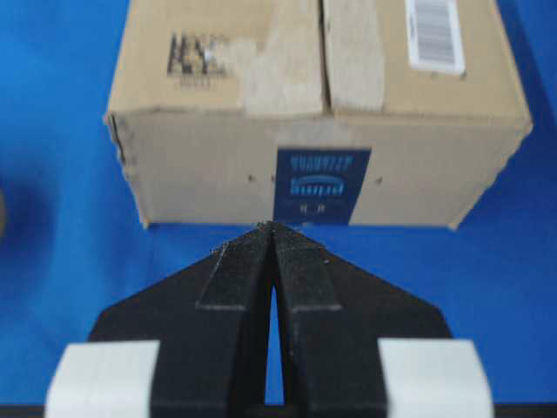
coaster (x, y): Not in the image
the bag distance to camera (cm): Not in frame
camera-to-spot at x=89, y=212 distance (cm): 35.2
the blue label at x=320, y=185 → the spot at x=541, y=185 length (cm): 17.2
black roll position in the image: Black roll not visible
